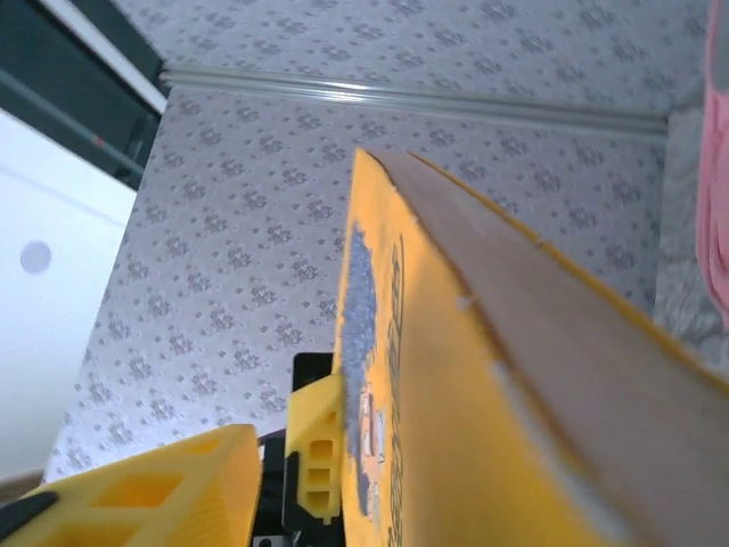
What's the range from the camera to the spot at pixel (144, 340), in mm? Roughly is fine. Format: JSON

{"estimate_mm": 807}

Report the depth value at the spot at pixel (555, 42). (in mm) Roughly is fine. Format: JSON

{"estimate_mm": 647}

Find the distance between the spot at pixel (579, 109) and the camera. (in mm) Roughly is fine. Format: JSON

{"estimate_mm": 765}

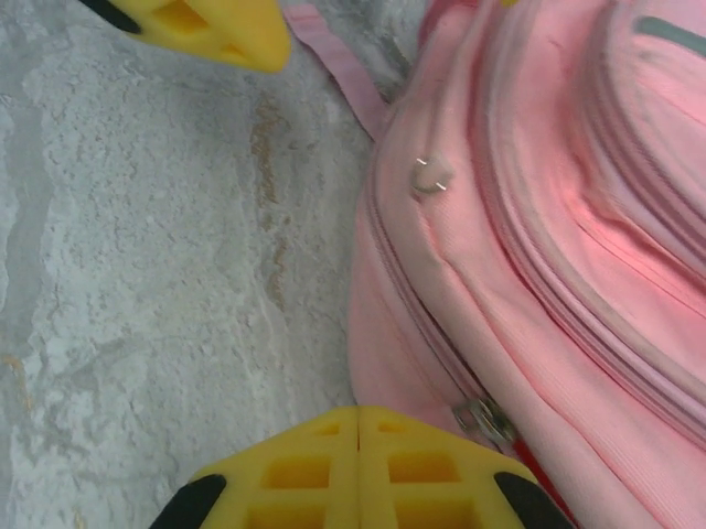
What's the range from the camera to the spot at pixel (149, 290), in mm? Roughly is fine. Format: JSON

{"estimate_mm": 170}

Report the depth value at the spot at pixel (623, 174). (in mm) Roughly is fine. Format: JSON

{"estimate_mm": 110}

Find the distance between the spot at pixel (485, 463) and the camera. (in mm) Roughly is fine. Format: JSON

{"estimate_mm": 66}

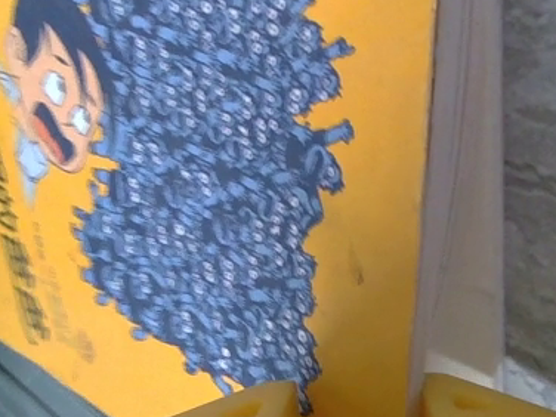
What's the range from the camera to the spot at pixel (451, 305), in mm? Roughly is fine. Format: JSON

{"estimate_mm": 101}

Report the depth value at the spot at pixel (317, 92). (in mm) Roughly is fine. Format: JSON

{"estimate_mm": 85}

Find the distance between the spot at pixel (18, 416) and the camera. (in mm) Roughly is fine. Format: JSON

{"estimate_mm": 295}

